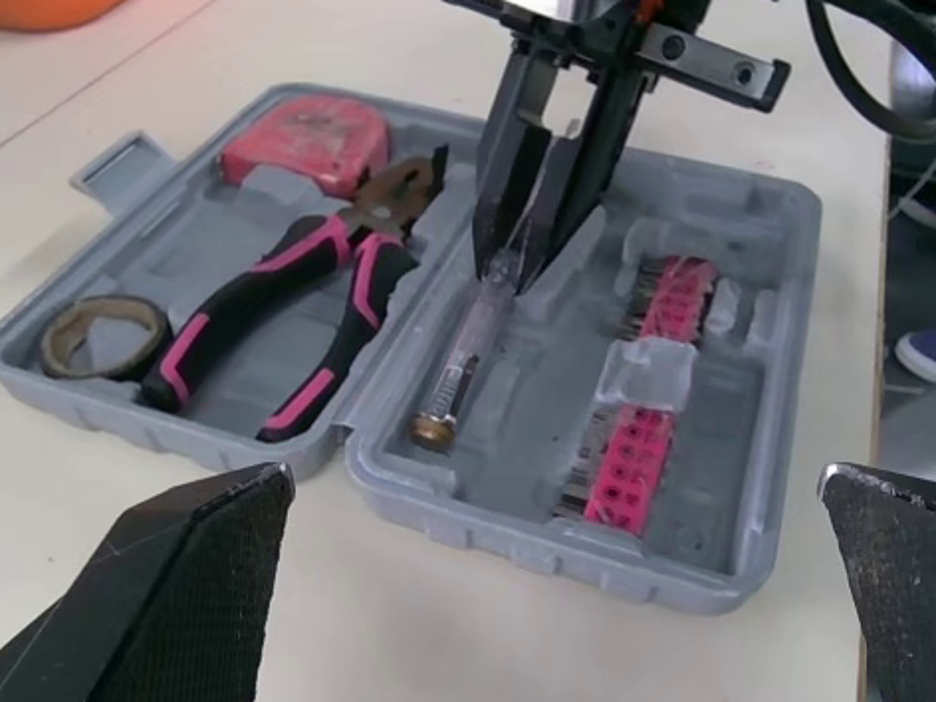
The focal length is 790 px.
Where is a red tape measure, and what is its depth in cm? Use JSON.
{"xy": [308, 137], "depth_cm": 32.2}
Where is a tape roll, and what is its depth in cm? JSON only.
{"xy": [102, 332], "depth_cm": 25.7}
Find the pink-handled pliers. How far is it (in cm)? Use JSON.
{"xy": [371, 288], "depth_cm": 26.7}
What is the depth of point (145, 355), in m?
0.248
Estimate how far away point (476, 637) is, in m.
0.199
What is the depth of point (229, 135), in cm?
32.7
